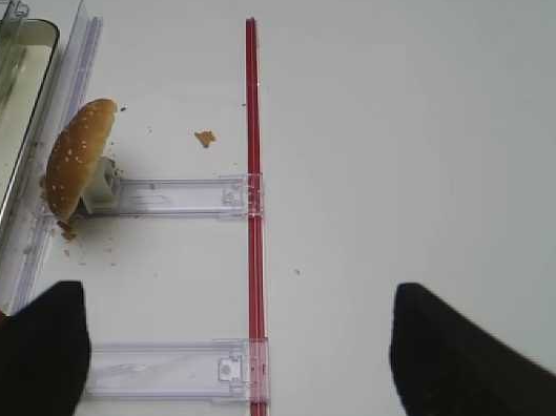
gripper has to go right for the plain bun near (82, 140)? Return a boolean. False
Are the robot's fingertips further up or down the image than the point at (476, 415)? The robot's fingertips are further up in the image.
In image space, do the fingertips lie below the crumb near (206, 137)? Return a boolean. True.
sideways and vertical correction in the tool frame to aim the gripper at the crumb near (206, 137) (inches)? In the gripper frame, pointing the fingers straight at the crumb near (206, 137) calls for a shift of 1.1 in left and 2.2 in down.
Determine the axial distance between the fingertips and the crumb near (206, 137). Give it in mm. It's 331 mm.
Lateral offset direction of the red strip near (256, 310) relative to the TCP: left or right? Right.
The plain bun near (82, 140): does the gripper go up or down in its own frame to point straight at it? To aim directly at the plain bun near (82, 140), the end effector must shift, in its own frame, down.
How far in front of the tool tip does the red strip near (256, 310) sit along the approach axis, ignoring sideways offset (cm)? Approx. 19.5 cm.
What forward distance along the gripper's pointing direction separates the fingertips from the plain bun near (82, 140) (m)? The plain bun near (82, 140): 0.226 m.
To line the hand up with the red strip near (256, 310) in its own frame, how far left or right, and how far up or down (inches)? The gripper should go 0.5 in right and 5.5 in down.
